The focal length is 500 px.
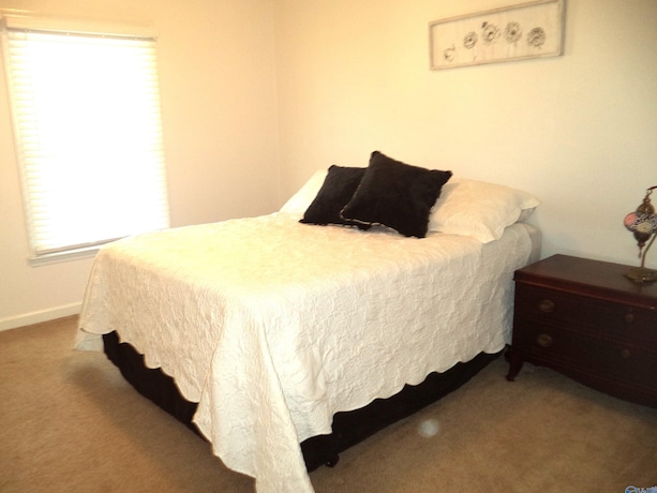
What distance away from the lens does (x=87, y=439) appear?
2135 millimetres

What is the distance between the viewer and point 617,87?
2.48 meters

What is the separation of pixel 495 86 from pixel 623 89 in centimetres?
68

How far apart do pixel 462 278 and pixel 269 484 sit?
1238 millimetres

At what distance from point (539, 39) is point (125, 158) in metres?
2.80

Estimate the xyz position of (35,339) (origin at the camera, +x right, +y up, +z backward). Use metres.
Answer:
(-1.84, -0.58, -3.14)

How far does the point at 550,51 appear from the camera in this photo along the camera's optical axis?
2.65m

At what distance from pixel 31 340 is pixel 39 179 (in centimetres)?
104

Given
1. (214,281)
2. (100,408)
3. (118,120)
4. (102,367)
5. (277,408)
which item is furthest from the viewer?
(118,120)

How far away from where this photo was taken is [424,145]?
3362mm

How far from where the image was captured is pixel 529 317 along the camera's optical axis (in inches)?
95.8

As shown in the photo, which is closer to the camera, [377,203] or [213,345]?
[213,345]

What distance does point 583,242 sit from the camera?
8.97ft

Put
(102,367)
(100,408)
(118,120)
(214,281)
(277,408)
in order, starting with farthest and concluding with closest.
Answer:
(118,120)
(102,367)
(100,408)
(214,281)
(277,408)

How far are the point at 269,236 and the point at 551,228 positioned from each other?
1.58 m

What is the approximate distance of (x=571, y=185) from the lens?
2.72 metres

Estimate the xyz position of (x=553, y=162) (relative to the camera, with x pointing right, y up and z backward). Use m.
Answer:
(1.24, 0.46, -2.76)

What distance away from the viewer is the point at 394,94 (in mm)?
3477

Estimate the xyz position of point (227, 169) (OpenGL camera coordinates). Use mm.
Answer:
(-847, 645, -4208)

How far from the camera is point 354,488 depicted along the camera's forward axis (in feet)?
5.97

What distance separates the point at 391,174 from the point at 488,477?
5.12 ft

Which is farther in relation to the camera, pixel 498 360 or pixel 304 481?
pixel 498 360

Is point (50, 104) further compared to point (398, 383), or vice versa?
point (50, 104)
